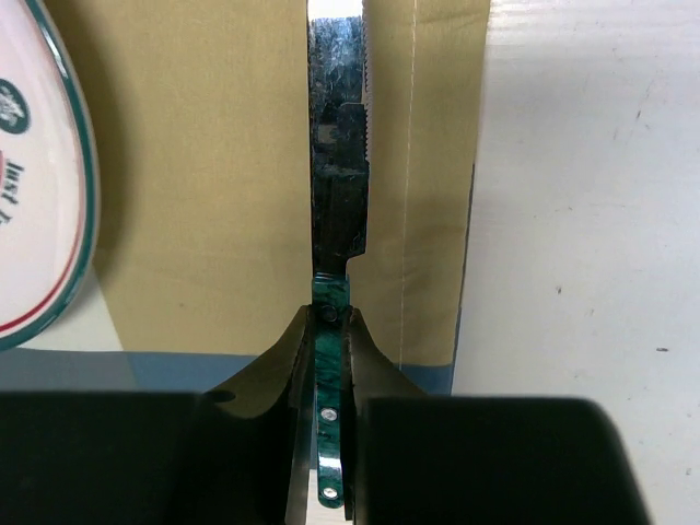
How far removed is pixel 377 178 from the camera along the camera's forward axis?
0.151 meters

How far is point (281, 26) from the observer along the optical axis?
133 millimetres

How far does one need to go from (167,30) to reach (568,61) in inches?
4.98

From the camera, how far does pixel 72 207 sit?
161 mm

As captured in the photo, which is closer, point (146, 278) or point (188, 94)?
point (188, 94)

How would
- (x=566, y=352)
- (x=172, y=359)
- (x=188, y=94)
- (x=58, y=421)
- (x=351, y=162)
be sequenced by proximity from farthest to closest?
1. (x=172, y=359)
2. (x=566, y=352)
3. (x=188, y=94)
4. (x=351, y=162)
5. (x=58, y=421)

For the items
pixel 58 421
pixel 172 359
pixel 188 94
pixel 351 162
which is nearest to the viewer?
pixel 58 421

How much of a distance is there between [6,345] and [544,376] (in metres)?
0.231

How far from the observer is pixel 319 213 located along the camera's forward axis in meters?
0.126

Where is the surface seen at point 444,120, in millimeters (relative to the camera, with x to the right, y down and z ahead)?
(31, -49, 141)

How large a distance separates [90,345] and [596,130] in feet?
0.742

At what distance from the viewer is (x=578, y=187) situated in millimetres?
146

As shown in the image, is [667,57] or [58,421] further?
[667,57]

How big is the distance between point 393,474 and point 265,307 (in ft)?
0.508

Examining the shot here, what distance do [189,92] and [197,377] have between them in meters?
0.127

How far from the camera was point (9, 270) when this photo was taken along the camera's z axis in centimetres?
18.1

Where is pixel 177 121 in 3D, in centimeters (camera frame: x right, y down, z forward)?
(-6.1, -5.2, 15.0)

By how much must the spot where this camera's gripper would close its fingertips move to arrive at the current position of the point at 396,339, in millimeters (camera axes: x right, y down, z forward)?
(26, 13, 31)

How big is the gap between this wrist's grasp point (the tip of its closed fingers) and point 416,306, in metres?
0.040

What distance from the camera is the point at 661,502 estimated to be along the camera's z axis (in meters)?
0.207

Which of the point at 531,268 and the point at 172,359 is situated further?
the point at 172,359

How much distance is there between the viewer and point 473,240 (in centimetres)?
15.8

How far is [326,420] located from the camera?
0.142 meters

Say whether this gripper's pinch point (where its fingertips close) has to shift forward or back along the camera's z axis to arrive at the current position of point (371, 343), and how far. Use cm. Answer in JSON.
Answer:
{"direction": "back", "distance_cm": 4.2}

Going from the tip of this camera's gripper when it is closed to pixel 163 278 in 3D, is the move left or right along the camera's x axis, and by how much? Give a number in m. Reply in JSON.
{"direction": "left", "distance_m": 0.072}

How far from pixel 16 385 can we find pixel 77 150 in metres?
0.143

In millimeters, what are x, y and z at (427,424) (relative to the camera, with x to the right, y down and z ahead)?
(6, 12, 33)
